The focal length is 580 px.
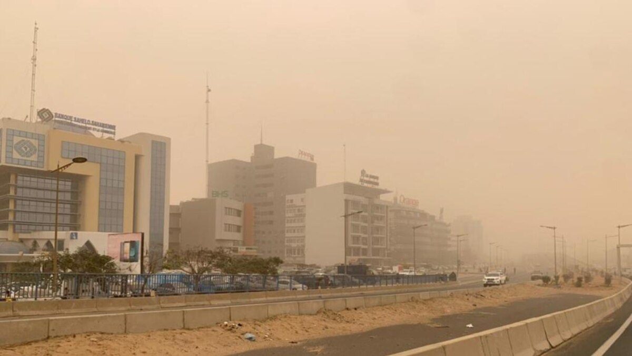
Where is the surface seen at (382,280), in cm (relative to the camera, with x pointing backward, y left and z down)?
(-5794, -670, 1033)

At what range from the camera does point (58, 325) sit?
1380cm

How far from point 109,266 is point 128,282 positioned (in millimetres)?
16266

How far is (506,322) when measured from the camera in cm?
2441

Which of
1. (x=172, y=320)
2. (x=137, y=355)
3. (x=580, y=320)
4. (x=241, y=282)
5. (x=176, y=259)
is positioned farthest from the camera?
(x=176, y=259)

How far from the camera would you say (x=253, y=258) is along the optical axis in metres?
71.1

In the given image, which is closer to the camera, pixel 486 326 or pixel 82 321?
pixel 82 321

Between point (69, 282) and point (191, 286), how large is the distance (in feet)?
29.1

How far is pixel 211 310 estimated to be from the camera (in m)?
17.8

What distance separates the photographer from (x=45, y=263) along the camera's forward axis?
53812 millimetres

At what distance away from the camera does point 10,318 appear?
817 inches

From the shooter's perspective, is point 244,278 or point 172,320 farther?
point 244,278

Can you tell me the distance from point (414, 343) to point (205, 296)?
18.5 metres

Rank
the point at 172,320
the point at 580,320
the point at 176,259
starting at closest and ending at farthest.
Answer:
the point at 172,320 < the point at 580,320 < the point at 176,259

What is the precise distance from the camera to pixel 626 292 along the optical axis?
46.2 metres

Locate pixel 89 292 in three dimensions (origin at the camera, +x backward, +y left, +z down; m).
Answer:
(-28.36, 11.13, 5.65)

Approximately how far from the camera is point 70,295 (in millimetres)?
27297

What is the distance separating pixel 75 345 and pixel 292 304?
991 centimetres

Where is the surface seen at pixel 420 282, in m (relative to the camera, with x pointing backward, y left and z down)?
(-67.00, -12.09, 12.13)

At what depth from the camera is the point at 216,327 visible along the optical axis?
1759 centimetres

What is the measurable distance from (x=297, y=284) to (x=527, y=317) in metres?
22.8

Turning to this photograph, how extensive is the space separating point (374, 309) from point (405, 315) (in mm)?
1555

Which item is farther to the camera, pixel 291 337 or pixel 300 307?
pixel 300 307
